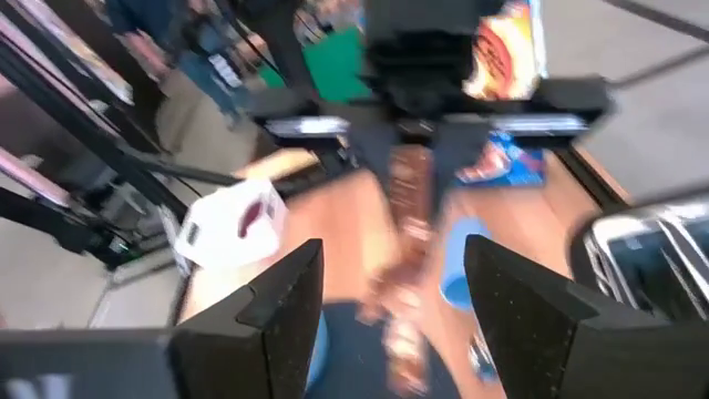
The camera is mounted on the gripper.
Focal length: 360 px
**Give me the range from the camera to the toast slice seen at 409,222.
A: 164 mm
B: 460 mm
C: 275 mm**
A

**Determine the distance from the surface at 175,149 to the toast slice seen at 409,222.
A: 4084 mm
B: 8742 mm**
A

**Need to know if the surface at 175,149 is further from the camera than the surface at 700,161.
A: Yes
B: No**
A

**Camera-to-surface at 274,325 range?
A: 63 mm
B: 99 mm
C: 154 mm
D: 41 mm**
A

